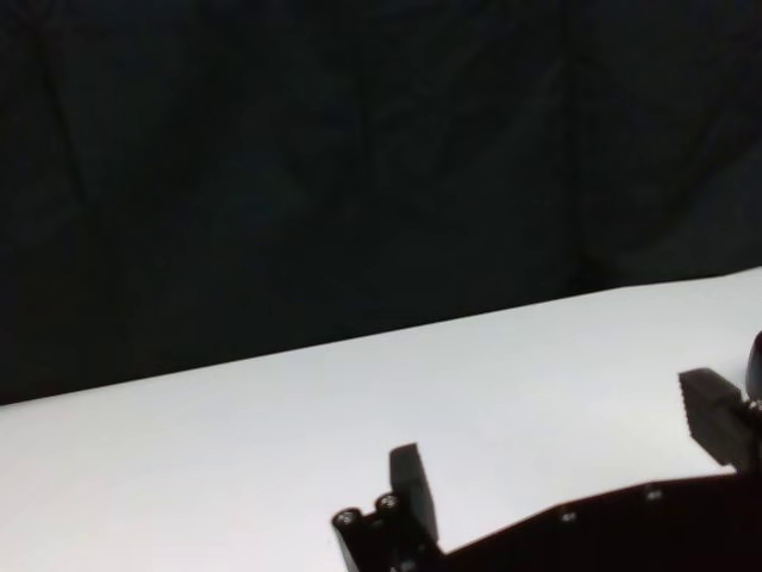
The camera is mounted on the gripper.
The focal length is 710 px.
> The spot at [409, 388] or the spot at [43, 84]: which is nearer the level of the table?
the spot at [409, 388]
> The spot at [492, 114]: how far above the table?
159 mm
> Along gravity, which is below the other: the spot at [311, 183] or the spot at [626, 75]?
the spot at [311, 183]
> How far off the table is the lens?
198 mm
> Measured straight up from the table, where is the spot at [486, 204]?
91 mm
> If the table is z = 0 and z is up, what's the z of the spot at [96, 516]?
0 mm
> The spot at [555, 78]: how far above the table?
176 mm
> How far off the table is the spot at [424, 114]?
168 mm
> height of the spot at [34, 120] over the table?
208 mm
